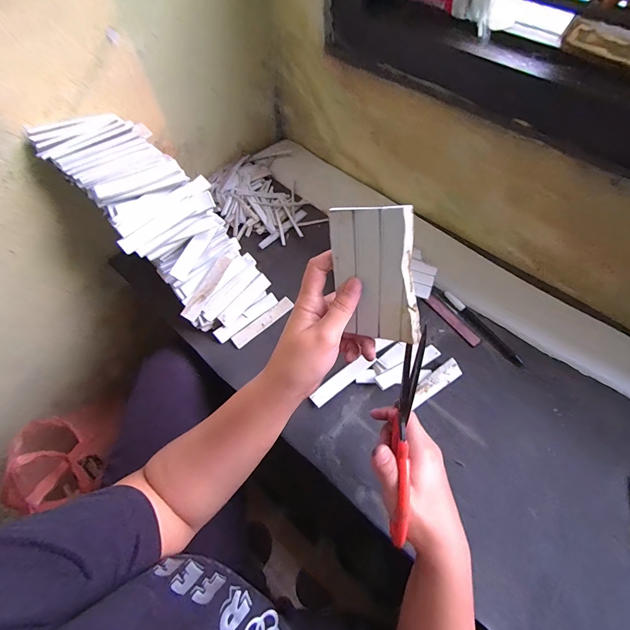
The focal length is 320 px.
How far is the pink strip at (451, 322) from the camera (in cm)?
50.5
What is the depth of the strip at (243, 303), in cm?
49.4
